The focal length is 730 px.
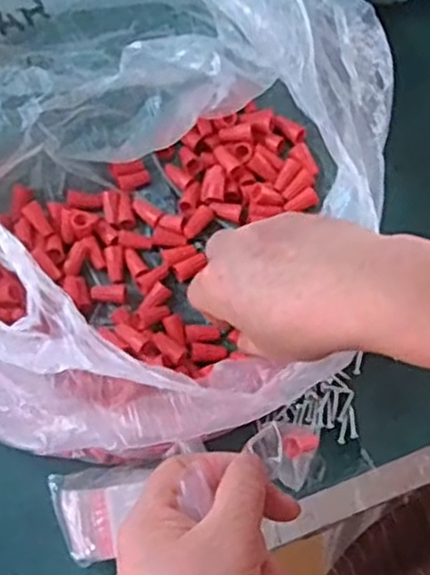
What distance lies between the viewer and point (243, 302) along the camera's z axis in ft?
1.21

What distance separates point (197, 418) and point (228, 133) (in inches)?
7.94

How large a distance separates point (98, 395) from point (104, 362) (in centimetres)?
3.7

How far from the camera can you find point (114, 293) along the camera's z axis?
1.537 feet

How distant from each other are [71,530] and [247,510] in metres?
0.14

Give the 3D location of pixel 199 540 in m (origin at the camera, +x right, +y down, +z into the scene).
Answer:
(-0.007, 0.105, 0.291)

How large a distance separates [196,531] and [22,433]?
0.13 meters

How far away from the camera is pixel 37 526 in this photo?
1.387ft

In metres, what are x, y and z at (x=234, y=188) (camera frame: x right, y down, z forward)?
(0.012, -0.062, 0.486)

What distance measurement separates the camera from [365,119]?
0.44m

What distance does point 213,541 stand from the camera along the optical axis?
0.29 metres

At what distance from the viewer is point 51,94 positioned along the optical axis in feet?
1.49

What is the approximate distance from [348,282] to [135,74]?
0.22m

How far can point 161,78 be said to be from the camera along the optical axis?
0.47m

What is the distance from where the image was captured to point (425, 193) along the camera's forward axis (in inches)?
19.49

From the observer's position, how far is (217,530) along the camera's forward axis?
0.29 meters

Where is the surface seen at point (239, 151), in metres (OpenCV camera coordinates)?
(0.015, -0.086, 0.493)

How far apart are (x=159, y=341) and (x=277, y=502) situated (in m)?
0.15
